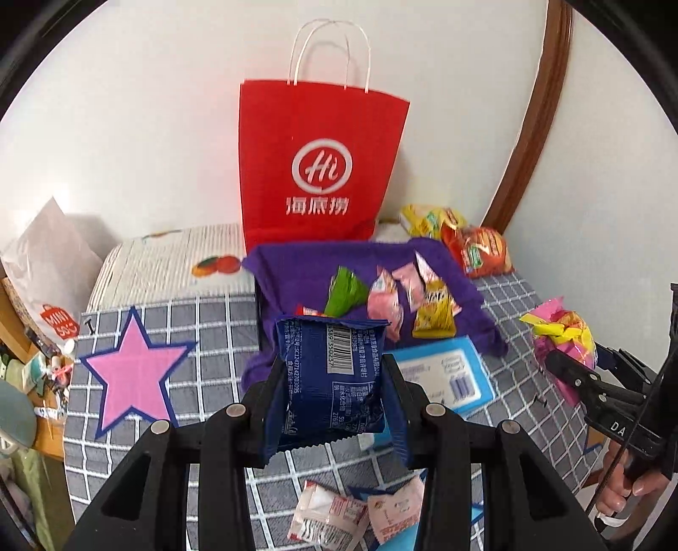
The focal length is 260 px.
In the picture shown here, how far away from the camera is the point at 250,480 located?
19.9cm

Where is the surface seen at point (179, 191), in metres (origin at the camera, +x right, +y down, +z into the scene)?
(-0.278, -0.185, 0.382)

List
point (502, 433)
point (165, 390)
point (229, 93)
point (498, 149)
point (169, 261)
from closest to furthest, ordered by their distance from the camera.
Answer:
point (502, 433), point (165, 390), point (229, 93), point (169, 261), point (498, 149)

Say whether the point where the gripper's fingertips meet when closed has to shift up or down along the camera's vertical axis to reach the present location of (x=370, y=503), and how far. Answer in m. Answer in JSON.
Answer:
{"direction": "down", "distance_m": 0.161}

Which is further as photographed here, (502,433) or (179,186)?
(179,186)

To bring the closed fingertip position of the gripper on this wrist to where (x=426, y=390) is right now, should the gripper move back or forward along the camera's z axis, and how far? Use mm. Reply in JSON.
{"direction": "forward", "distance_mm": 105}

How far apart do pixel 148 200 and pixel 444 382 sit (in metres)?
0.540

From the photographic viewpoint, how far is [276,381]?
93mm

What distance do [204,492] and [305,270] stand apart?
35.7cm

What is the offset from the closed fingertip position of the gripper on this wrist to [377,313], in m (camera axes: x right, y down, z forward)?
(0.054, -0.012, 0.187)

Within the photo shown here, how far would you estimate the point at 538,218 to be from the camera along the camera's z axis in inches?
21.13

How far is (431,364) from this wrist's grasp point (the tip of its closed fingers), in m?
0.167

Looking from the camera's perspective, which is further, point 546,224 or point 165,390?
point 546,224

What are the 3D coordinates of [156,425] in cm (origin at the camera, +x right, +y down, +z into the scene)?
(-5.7, 4.2, 6.2)

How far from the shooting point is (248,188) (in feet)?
1.062

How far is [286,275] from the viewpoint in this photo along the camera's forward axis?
38.0 cm

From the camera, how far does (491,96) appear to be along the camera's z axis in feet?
1.249

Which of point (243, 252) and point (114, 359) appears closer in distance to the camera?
point (114, 359)

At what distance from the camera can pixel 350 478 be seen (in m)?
0.217

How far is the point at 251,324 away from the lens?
1.059 feet

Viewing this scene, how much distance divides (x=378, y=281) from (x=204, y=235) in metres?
0.326

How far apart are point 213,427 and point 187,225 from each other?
18.75 inches

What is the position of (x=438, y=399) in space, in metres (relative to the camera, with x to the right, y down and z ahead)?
(0.104, 0.105, 0.231)

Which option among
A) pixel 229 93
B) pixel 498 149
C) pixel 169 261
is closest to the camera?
pixel 229 93

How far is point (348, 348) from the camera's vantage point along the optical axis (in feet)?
0.368

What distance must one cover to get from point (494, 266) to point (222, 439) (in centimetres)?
54.9

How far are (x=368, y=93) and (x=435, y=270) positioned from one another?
1.009 ft
